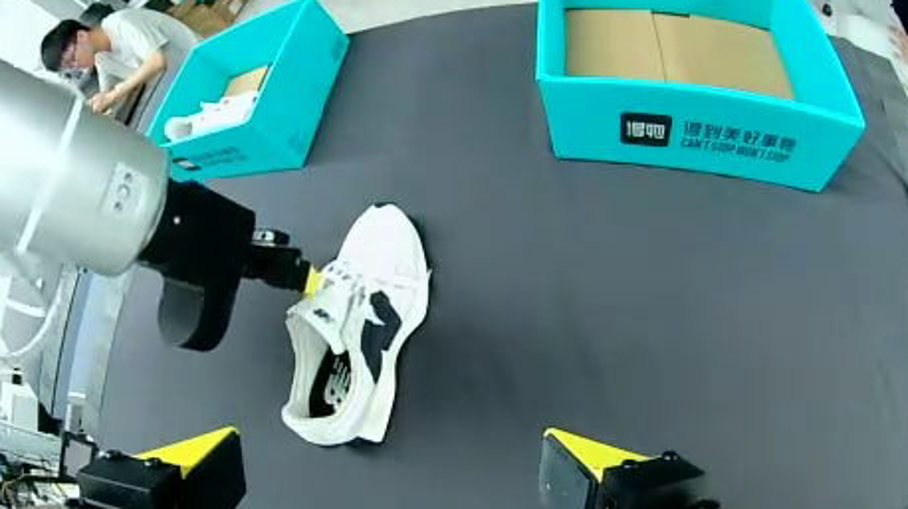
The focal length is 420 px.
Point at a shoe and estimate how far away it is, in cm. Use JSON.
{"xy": [347, 331], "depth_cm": 41.6}
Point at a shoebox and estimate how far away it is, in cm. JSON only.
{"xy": [294, 40], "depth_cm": 58.5}
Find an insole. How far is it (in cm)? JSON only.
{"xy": [330, 391], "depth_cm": 46.1}
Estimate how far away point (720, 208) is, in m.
0.36
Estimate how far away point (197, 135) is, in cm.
60.5
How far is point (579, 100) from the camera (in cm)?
35.6
